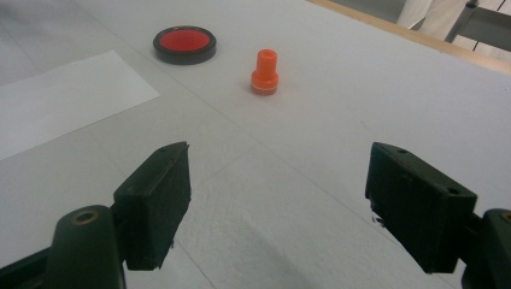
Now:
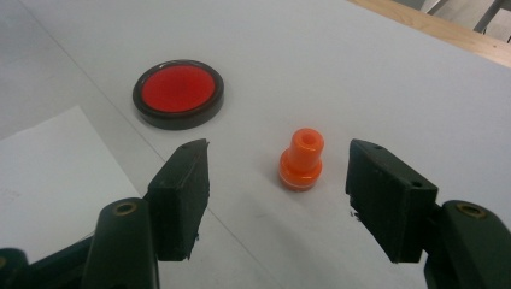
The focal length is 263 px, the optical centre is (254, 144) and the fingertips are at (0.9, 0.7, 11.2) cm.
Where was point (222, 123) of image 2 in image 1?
[214, 63]
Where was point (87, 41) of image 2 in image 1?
[116, 16]
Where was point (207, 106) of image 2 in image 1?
[204, 50]
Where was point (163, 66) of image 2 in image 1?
[176, 29]
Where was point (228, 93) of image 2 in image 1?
[219, 48]
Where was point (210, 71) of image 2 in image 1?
[207, 33]
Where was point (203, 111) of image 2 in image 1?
[201, 52]
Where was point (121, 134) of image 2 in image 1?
[144, 65]
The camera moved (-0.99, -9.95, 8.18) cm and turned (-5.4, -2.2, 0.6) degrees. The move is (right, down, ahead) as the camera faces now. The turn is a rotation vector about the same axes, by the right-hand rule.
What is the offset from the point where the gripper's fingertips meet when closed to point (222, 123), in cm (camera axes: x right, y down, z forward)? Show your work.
Same point in image 1: (214, 63)
Lens distortion: small
Without the rotation = (214, 63) rotated by (5.4, 2.2, -0.6) degrees = (222, 36)
Disparity in y = 36 − 123 = -87 px
Pixels from centre = 36 − 144 = -108 px
Depth = (focal length × move down − pixels from centre × move ahead) / disparity = (263 × (-9.95) − (-108) × 8.18) / (-87) = (-2616.85 − (-883.44)) / (-87) = -1733.41 / (-87) = 19.9 cm
Right of the camera = (x − centre x) × depth / focal length = (222 − 254) × 19.9 / 263 = -2.4 cm
Down from the camera = (y − centre y) × depth / focal length = (123 − 144) × 19.9 / 263 = -1.6 cm
From the fingertips = (right, down, depth) − fingertips = (-2.4, -1.6, 19.9) − (0.9, 0.7, 11.2) = (-3.3, -2.3, 8.7) cm
Would closing now pinch that exact spot? no
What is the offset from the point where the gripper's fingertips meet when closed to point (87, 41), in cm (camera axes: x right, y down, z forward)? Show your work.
Same point in image 1: (116, 16)
Lens distortion: small
Without the rotation = (116, 16) rotated by (5.4, 2.2, -0.6) degrees = (120, -12)
Disparity in y = -12 − 41 = -53 px
Pixels from centre = -12 − 144 = -156 px
Depth = (focal length × move down − pixels from centre × move ahead) / disparity = (263 × (-9.95) − (-156) × 8.18) / (-53) = (-2616.85 − (-1276.08)) / (-53) = -1340.77 / (-53) = 25.3 cm
Right of the camera ≈ -16.3 cm
Down from the camera ≈ -10.0 cm
From the fingertips = (right, down, depth) − fingertips = (-16.3, -10.0, 25.3) − (0.9, 0.7, 11.2) = (-17.2, -10.7, 14.1) cm
Would closing now pinch that exact spot? no
